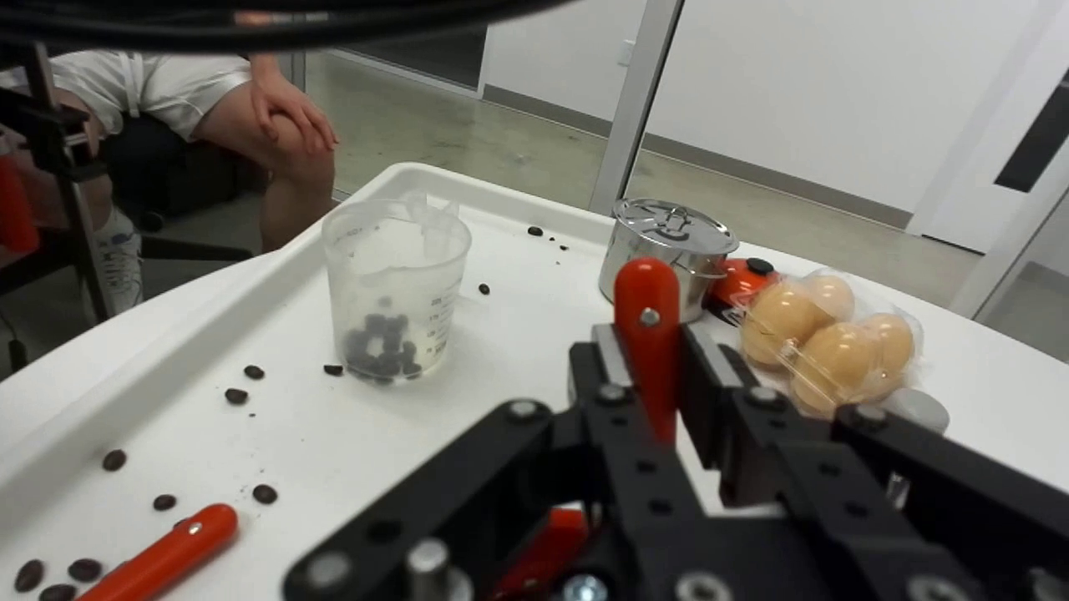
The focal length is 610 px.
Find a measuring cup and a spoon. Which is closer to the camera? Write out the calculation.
Measuring cup: at (392, 291), depth ~ 31.8 cm
Spoon: at (648, 291), depth ~ 16.4 cm
Compare the depths: 16.4 < 31.8
Closer: spoon
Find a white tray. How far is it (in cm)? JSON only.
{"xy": [402, 179], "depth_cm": 55.3}
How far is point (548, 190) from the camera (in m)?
2.341
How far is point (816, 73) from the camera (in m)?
2.612
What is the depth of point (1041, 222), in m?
1.215
